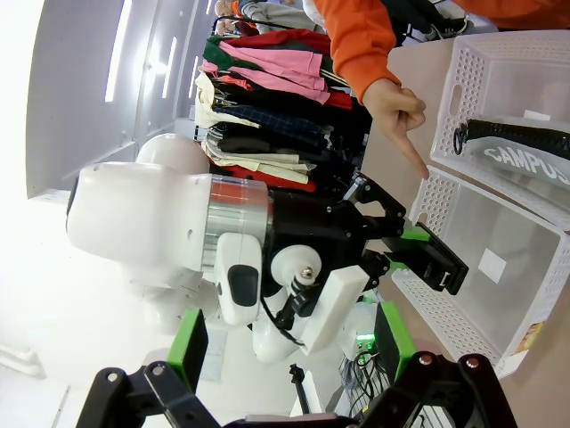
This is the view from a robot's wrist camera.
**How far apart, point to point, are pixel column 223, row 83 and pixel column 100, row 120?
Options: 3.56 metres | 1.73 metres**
1.73 metres

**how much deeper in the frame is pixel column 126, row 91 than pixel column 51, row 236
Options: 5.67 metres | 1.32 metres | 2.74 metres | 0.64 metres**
1.32 metres

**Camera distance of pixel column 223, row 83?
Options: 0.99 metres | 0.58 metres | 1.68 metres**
1.68 metres

